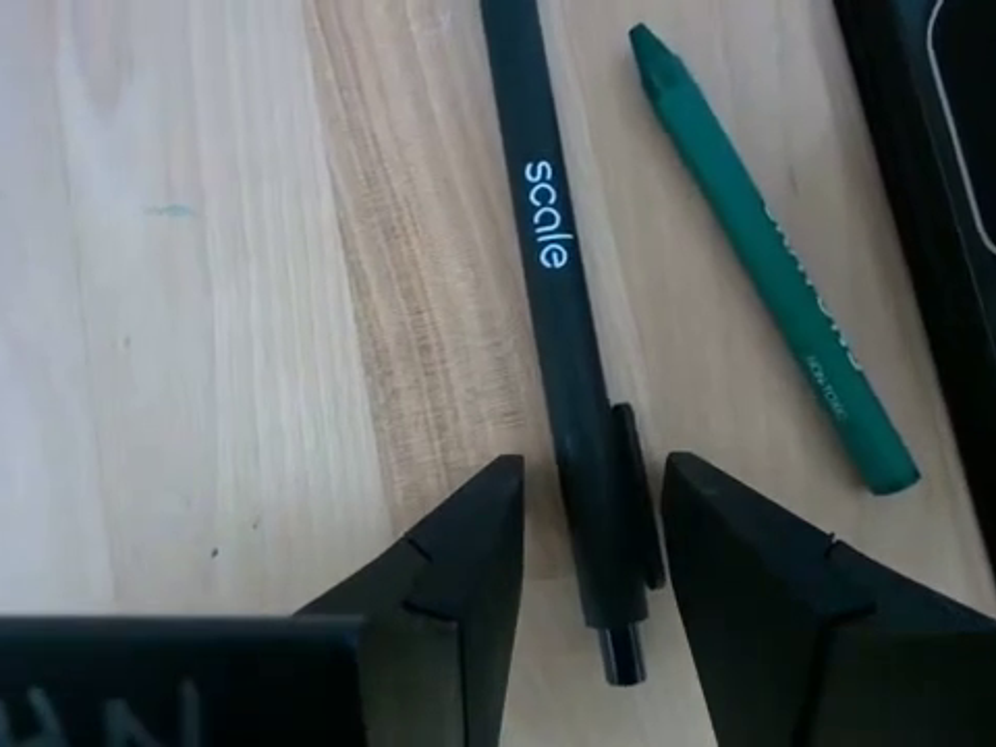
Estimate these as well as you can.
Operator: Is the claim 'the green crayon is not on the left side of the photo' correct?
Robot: yes
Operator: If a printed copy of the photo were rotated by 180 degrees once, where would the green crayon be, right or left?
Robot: left
